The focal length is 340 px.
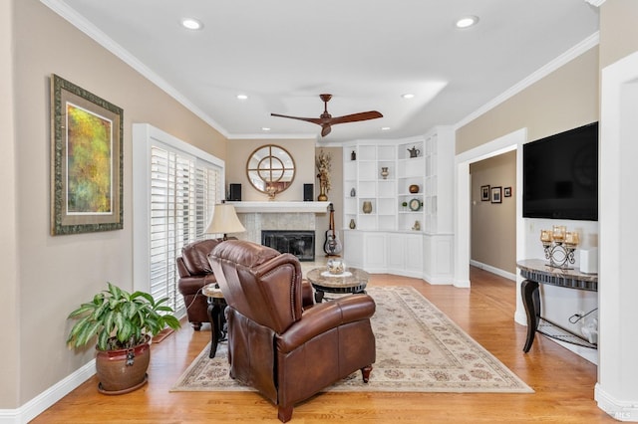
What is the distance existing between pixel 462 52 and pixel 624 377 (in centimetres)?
273

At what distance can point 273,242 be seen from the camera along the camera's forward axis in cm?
648

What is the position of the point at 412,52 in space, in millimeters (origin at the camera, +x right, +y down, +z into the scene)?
(846, -1452, 3096)

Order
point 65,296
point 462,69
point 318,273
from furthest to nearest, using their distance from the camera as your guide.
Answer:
point 318,273 > point 462,69 > point 65,296

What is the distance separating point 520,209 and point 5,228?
4.54 m

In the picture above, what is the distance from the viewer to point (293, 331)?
206cm

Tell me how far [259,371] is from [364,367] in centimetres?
77

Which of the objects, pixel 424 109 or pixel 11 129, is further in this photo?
pixel 424 109

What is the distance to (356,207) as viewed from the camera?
7266 millimetres

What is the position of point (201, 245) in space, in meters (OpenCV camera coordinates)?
(-1.29, 0.37, 3.76)

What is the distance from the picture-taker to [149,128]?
3275mm

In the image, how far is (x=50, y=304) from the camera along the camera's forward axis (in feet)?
7.48

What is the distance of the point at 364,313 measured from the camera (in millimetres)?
2400

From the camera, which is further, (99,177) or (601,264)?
(99,177)

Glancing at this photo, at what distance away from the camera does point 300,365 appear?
6.91ft

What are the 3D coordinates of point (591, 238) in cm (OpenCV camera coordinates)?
(234, 23, 293)

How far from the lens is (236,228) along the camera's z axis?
3.38m

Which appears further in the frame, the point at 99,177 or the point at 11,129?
the point at 99,177

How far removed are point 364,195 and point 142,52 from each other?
5.01 meters

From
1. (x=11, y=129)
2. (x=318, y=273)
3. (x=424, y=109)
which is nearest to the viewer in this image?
(x=11, y=129)

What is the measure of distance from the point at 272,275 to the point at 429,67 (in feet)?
8.88

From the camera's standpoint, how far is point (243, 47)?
2.98 meters

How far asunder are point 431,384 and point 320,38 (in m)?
2.86
